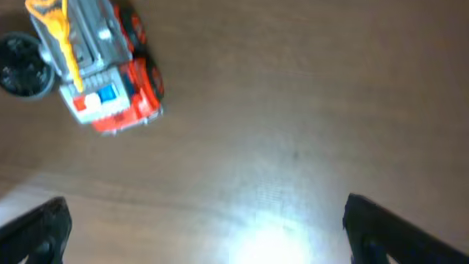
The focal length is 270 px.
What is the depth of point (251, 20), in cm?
22.5
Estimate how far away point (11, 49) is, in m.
0.210
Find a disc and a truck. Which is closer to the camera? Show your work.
Disc: pixel (19, 66), depth: about 21.2 cm
Truck: pixel (98, 69), depth: about 16.8 cm
Comparison: 16.8 < 21.2
Closer to the camera: truck
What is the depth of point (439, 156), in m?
0.252
